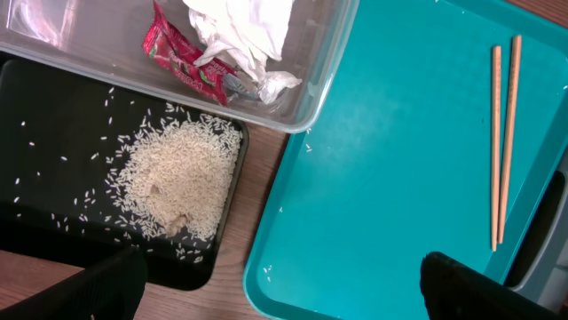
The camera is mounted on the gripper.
gripper centering move for the red wrapper = Left by 0.10 meters; up by 0.05 meters.
side offset from the jaws to the black tray at column 54, row 99 = Left by 0.24 meters.
gripper lateral delta to the teal tray at column 379, row 196 = Right by 0.11 meters.
the red wrapper distance to camera = 0.25 meters.
fingertip plane to the black tray at column 54, row 99 = 0.22 meters.
